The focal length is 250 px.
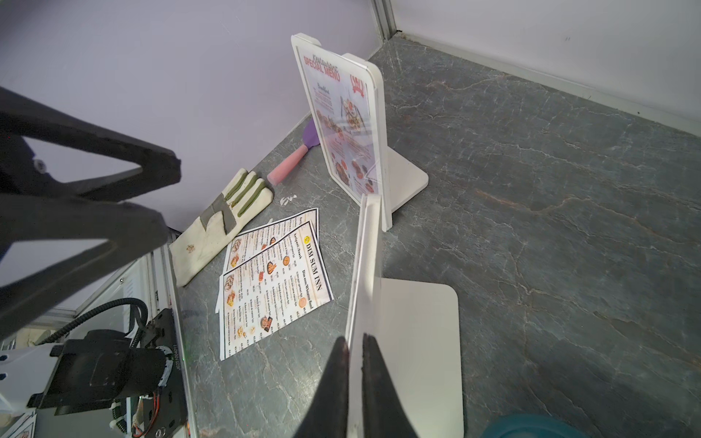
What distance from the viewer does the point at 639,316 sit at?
0.23 m

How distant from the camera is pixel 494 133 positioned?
1.214 feet

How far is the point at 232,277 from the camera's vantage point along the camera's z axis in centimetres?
44.6

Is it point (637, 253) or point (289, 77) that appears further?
point (289, 77)

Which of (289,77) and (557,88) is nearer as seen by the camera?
(557,88)

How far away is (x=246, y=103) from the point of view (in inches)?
21.02

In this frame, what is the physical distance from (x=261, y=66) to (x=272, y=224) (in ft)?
1.01

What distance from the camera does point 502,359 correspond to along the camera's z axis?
25.5 centimetres

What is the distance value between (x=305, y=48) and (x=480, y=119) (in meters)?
0.28

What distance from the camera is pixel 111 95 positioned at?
41.9 cm

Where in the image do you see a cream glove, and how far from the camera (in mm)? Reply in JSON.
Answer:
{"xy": [223, 220], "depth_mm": 516}

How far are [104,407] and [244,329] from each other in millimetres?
179

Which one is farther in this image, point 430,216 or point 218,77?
point 218,77

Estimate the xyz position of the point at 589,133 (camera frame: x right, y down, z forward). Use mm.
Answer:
(308, -96, 318)

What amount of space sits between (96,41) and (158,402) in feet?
1.74

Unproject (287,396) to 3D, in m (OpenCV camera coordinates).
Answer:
(-0.085, 0.224, 0.321)

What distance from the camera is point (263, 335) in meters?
0.37

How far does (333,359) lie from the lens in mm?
79
